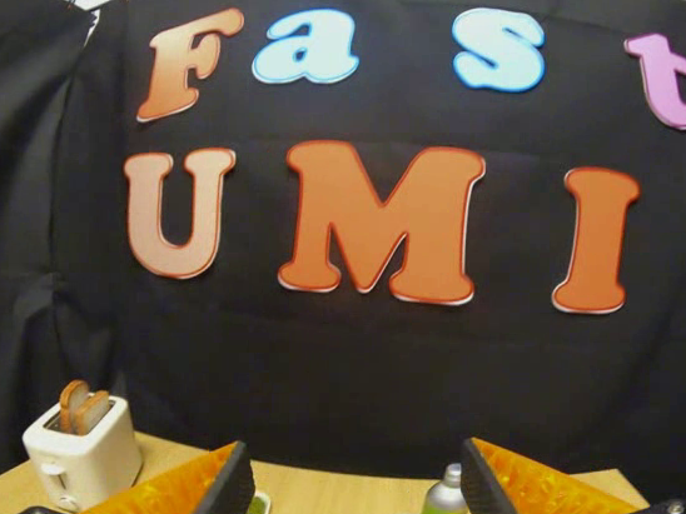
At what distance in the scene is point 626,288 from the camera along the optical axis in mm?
633

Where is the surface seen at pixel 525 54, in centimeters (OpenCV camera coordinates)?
(34.9, -46.5, 65.7)

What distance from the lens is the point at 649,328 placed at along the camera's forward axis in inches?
24.46

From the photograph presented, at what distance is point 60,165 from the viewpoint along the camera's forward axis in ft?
3.023

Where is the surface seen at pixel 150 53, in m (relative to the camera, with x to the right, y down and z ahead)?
(-0.501, -0.613, 0.856)

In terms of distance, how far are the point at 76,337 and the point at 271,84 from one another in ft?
2.930

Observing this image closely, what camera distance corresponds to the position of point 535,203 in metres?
0.670

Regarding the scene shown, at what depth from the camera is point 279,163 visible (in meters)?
0.779

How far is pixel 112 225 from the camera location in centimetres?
90.7

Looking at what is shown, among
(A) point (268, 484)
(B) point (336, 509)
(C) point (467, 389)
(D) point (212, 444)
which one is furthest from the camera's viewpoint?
(D) point (212, 444)

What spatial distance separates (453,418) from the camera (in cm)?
71.7

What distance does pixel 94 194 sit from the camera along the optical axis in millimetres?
917

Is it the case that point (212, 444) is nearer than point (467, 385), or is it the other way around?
point (467, 385)

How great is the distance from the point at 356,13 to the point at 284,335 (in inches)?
31.19

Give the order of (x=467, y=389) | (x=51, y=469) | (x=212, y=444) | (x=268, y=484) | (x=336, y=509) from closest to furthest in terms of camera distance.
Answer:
(x=51, y=469)
(x=336, y=509)
(x=268, y=484)
(x=467, y=389)
(x=212, y=444)

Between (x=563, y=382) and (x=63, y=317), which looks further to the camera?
(x=63, y=317)

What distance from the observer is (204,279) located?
2.747 feet

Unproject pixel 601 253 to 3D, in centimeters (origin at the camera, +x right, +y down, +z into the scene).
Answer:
(47.0, -1.4, 64.4)

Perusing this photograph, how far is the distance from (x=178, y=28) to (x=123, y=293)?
0.787m

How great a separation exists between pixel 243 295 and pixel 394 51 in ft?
2.104

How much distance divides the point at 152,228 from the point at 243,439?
592mm

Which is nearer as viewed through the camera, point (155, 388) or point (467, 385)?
point (467, 385)

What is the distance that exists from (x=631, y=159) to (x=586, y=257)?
24.3cm
